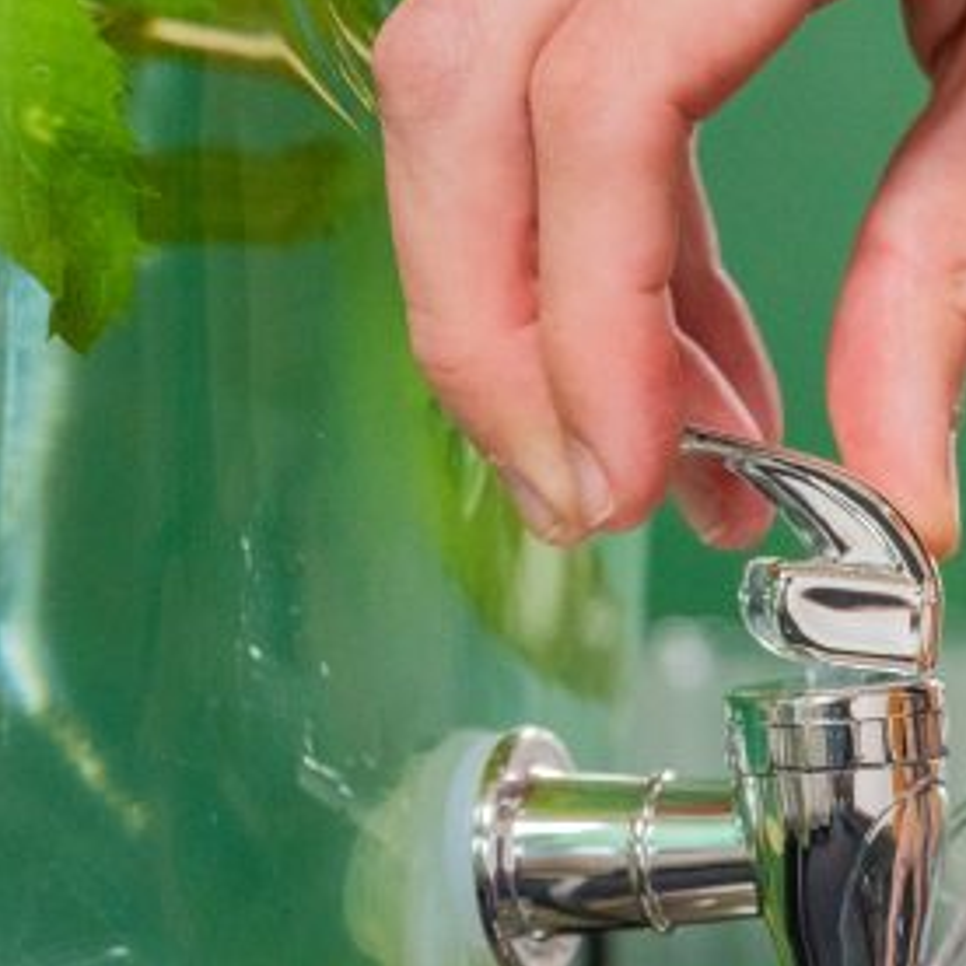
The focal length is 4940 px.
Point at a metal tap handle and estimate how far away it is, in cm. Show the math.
Position in the image: (845, 568)
Endpoints: (708, 428), (918, 673)
Span in the image = √((918 - 708)² + (673 - 428)²) = 323 px
Actual span ≈ 3.7 cm
Depth = focal length · actual span / span in the image = 4940 · 3.7 / 323 = 56.6 cm
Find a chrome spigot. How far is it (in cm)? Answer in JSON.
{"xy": [729, 834], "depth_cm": 58.6}
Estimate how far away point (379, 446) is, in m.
0.593
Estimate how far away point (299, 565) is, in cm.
57.8
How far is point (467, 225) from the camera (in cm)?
57.9
